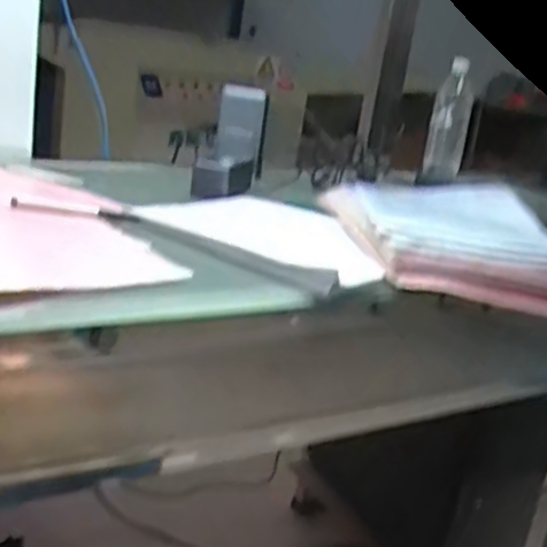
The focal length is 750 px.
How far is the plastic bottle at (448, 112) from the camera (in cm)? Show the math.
Edges: (464, 56), (435, 183)
True size ≈ 24.5 cm
Apparent size = √((464 - 435)² + (183 - 56)²) = 130 px
Depth = focal length × true size / apparent size = 750 × 24.5 / 130 = 141.3 cm
